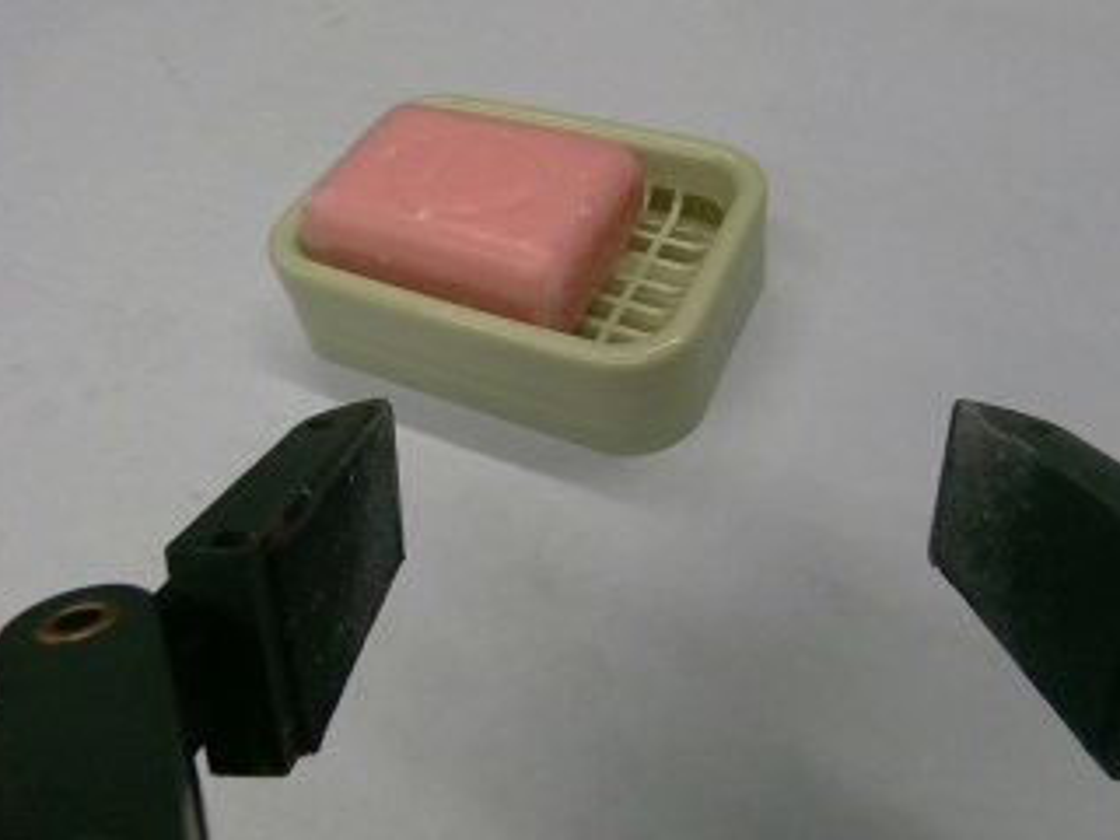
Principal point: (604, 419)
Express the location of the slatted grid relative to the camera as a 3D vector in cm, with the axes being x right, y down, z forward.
[0.8, -2.9, 19.7]
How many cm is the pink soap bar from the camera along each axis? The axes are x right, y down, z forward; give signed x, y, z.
[-3.2, -5.1, 18.4]
